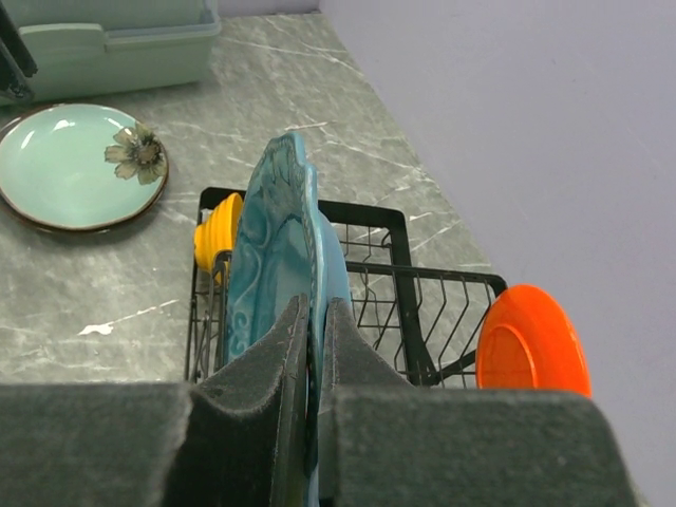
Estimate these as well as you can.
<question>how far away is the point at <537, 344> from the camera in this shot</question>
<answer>About 32cm from the camera.</answer>
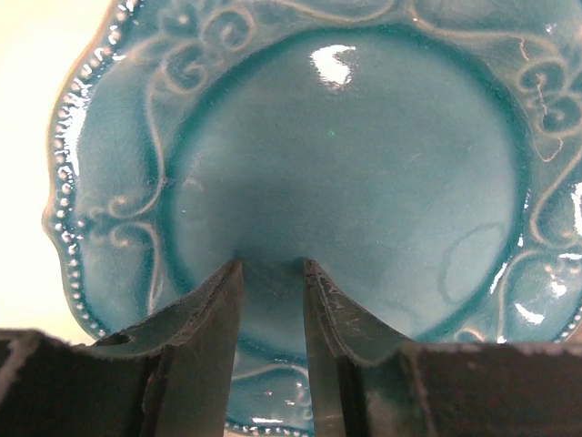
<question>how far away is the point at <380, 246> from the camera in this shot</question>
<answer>About 15cm from the camera.</answer>
